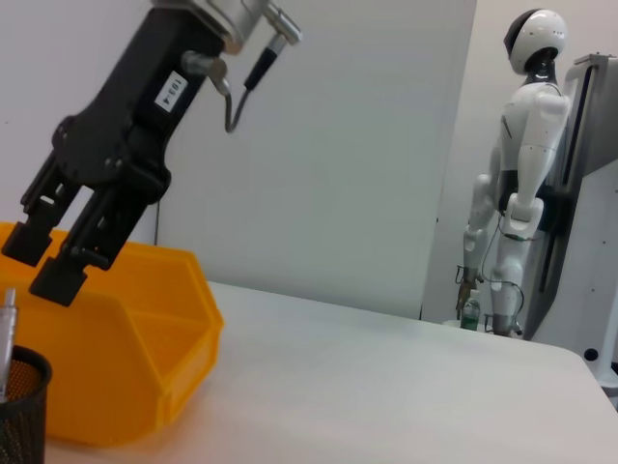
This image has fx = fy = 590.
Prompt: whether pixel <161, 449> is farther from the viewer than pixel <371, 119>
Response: no

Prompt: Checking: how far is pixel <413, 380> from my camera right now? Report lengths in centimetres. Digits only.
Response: 60

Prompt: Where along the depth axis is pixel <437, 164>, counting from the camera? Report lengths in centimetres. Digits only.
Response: 76

